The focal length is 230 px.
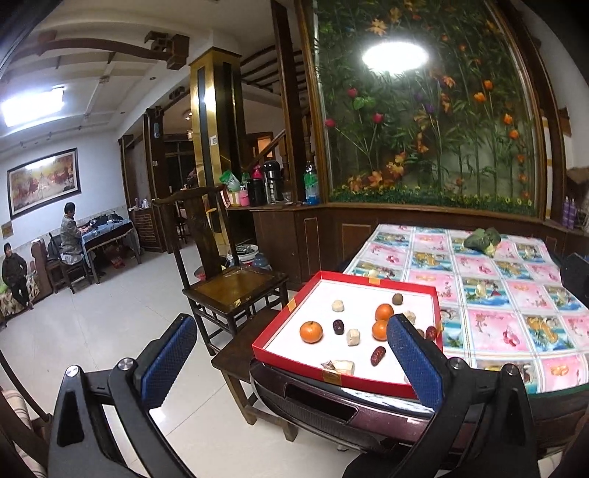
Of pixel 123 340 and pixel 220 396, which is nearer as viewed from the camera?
pixel 220 396

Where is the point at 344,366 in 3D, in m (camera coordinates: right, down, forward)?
(0.065, 0.147, 0.251)

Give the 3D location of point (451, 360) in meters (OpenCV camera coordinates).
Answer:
(0.062, 0.043, 0.064)

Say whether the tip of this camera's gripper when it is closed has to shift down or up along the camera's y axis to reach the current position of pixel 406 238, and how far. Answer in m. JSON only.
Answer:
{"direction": "up", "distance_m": 0.075}

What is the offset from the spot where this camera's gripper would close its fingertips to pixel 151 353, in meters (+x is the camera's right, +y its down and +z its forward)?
(-0.055, 0.007, -0.060)

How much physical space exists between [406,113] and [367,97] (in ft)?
1.020

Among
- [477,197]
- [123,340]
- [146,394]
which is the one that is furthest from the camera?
[123,340]

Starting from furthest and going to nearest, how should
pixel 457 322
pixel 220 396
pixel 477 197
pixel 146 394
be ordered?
pixel 477 197
pixel 220 396
pixel 457 322
pixel 146 394

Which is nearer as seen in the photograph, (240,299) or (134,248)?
(240,299)

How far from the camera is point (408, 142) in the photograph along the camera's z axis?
4.296ft

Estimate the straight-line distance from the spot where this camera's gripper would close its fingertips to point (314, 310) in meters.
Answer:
0.297

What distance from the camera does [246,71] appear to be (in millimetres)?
2927

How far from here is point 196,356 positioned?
4.077ft

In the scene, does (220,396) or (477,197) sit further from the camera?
(477,197)

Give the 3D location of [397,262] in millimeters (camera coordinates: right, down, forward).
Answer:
(298, 38, 593)

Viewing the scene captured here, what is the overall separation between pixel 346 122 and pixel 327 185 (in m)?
0.530

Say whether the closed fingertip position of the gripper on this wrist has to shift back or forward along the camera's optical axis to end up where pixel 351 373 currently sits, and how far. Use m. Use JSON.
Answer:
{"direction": "forward", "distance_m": 0.117}

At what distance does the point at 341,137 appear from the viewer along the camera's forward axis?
1559 millimetres

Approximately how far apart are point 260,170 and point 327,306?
6.215 ft

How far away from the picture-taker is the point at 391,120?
1.306 m

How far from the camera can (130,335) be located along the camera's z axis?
1.429 m

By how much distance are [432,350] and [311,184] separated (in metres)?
1.710

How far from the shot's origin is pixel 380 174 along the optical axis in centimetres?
148.2

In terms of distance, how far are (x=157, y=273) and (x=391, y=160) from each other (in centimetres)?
292.1

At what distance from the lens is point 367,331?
1.108 feet

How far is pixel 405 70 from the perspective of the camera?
110.0 centimetres

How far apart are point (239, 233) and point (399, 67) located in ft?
7.056
